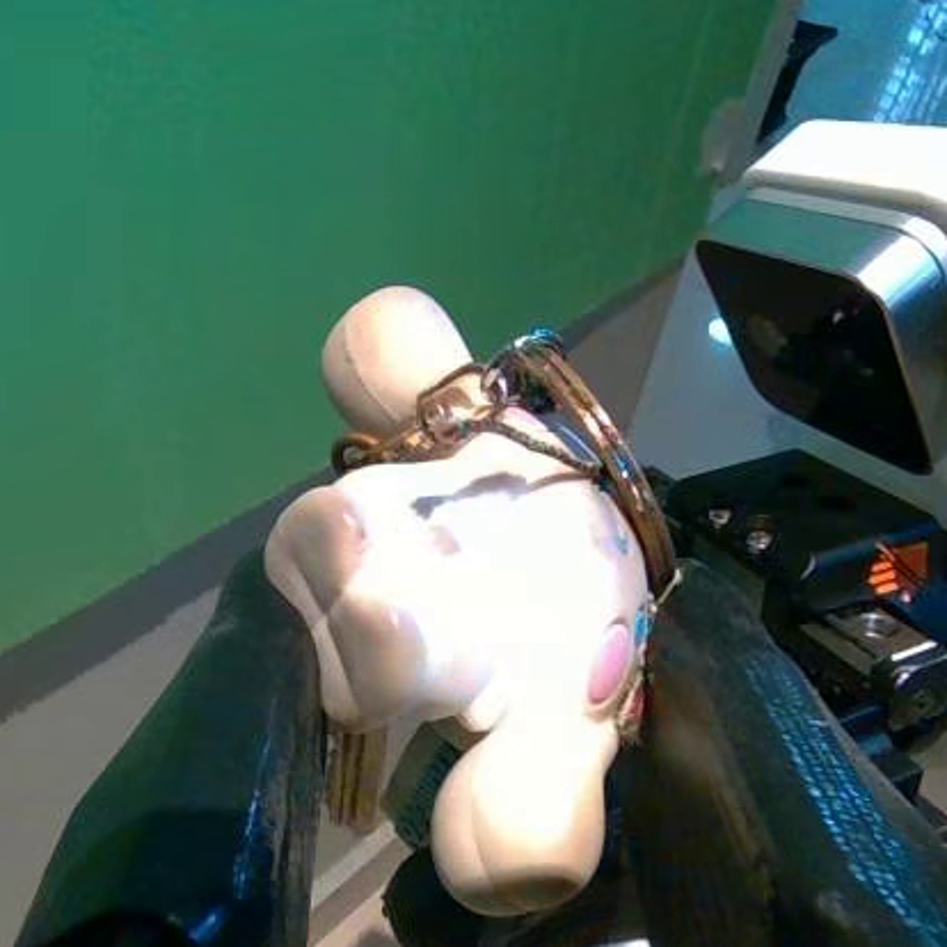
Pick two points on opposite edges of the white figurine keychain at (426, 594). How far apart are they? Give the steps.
Physical span ≈ 3.7 cm
Edges: (265, 548), (644, 657)
Span in pixels = √((644 - 265)² + (657 - 548)²) = 394 px
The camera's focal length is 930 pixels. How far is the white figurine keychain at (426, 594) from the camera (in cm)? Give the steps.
Distance = focal length × physical span / span in pixels = 930 × 3.7 / 394 = 8.7 cm
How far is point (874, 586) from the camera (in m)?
0.140
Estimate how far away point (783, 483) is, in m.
0.152
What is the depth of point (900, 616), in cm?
14.1
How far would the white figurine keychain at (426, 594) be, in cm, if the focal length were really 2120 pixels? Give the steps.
Distance = focal length × physical span / span in pixels = 2120 × 3.7 / 394 = 19.9 cm
